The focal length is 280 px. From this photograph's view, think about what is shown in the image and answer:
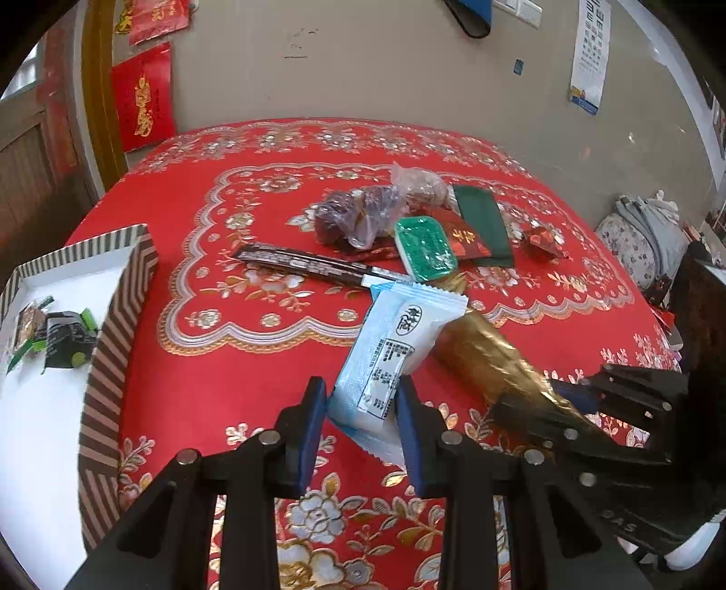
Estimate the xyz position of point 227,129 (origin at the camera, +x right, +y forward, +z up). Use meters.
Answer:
(-0.278, 0.446, 0.387)

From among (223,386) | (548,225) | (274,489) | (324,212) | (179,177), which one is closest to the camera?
(274,489)

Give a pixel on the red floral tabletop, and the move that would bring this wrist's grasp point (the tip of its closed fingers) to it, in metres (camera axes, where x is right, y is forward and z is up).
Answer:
[218,363], offset (-0.082, 0.017, 0.005)

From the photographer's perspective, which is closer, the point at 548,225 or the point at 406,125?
the point at 548,225

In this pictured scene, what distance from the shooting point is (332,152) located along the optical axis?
0.367 m

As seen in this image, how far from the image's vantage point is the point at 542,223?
32.8 cm

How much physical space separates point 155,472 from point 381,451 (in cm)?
12.1

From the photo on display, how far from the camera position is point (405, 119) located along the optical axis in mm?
556

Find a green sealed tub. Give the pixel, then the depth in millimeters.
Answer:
(424, 248), 203 millimeters

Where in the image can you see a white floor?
(47,439)

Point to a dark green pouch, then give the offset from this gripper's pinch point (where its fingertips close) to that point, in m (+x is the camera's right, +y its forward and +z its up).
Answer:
(483, 227), offset (0.123, 0.115, 0.118)

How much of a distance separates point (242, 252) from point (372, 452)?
16.8cm

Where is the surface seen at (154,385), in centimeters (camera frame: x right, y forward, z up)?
(-12.3, 13.0, -4.4)

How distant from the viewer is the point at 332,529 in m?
0.101

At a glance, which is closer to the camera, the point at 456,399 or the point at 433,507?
the point at 433,507

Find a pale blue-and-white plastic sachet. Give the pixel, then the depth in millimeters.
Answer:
[399,345], 114 millimeters

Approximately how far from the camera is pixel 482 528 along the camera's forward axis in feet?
0.139

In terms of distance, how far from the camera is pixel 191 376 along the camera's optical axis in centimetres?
13.9

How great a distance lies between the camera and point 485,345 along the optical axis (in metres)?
0.138

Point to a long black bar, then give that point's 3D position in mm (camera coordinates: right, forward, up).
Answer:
[300, 263], at (-42, 194, 35)

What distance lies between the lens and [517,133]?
590mm

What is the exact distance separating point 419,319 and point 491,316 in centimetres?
11.2

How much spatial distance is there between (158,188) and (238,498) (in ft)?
1.272
